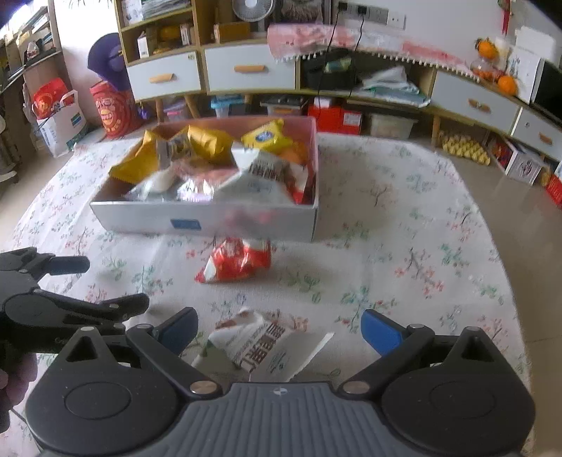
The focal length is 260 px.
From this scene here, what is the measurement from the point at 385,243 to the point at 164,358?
9.33 inches

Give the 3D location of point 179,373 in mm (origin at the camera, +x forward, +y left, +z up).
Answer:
(61, 28, -33)

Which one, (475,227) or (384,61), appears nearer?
(475,227)

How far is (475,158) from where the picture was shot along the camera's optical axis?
0.958m

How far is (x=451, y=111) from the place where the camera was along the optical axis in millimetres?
819

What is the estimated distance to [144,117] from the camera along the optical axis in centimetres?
107.1

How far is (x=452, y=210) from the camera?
0.941 ft

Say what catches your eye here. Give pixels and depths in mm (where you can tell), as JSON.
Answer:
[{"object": "red snack bag", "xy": [235, 262], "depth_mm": 204}, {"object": "white cardboard box", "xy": [140, 217], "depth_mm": 245}, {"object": "white snack pack", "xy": [262, 346]}]

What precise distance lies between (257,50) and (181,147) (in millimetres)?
801

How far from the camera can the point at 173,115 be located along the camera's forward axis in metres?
1.079

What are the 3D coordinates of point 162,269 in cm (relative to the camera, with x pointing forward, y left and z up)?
(23.7, 11.6, -2.0)

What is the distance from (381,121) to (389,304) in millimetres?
1022

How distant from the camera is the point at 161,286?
224 mm

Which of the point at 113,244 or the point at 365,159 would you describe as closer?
the point at 113,244

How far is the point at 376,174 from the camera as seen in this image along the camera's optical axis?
1.079 feet

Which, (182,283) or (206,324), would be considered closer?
(206,324)

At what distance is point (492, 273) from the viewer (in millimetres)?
224

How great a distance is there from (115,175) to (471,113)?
124.8cm
